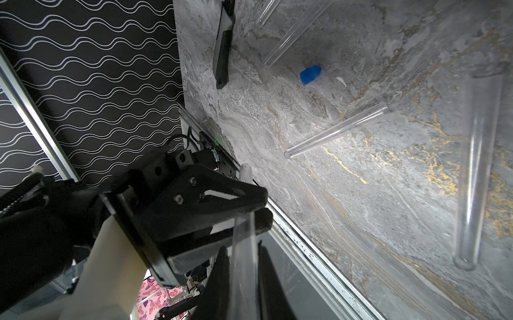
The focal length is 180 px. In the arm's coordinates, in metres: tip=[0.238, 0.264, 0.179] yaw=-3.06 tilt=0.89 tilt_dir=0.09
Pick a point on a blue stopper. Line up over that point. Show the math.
Blue stopper: pixel (309, 74)
Where the gripper would land: (376, 158)
Gap right in the picture ≈ -0.089 m
Gap up in the picture ≈ 0.075 m
Picture right, in the arm's axes = (cos(yaw), sin(yaw)) = (cos(-3.06), sin(-3.06)) = (-0.997, -0.082)
Picture up, in the arm's axes = (-sin(yaw), cos(yaw)) = (0.082, -0.997)
Move = gap right × picture right + gap up × picture up = -0.089 × (-0.997, -0.082) + 0.075 × (0.082, -0.997) = (0.095, -0.067) m
New position = tip + move = (0.238, 0.264) + (0.095, -0.067) = (0.333, 0.197) m
Distance to move = √(0.095² + (-0.067)²) = 0.116 m
Lined up to begin with (within 0.02 m)? 0.116 ≥ 0.02, so no
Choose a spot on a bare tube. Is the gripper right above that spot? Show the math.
Bare tube: pixel (369, 116)
Where the gripper would land: (376, 158)
Gap right in the picture ≈ -0.016 m
Gap up in the picture ≈ 0.041 m
Picture right, in the arm's axes = (cos(yaw), sin(yaw)) = (cos(-3.06), sin(-3.06)) = (-0.997, -0.082)
Picture up, in the arm's axes = (-sin(yaw), cos(yaw)) = (0.082, -0.997)
Move = gap right × picture right + gap up × picture up = -0.016 × (-0.997, -0.082) + 0.041 × (0.082, -0.997) = (0.019, -0.040) m
New position = tip + move = (0.238, 0.264) + (0.019, -0.040) = (0.257, 0.224) m
Distance to move = √(0.019² + (-0.040)²) = 0.044 m
Lined up (within 0.02 m)? 0.044 ≥ 0.02, so no
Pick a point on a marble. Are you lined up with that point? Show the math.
Marble: pixel (367, 191)
Where the gripper would land: (376, 158)
Gap right in the picture ≈ 0.003 m
Gap up in the picture ≈ -0.039 m
Picture right, in the arm's axes = (cos(yaw), sin(yaw)) = (cos(-3.06), sin(-3.06)) = (-0.997, -0.082)
Picture up, in the arm's axes = (-sin(yaw), cos(yaw)) = (0.082, -0.997)
Move = gap right × picture right + gap up × picture up = 0.003 × (-0.997, -0.082) + (-0.039) × (0.082, -0.997) = (-0.006, 0.039) m
New position = tip + move = (0.238, 0.264) + (-0.006, 0.039) = (0.232, 0.303) m
Distance to move = √((-0.006)² + 0.039²) = 0.039 m
Lined up (within 0.02 m)? 0.039 ≥ 0.02, so no
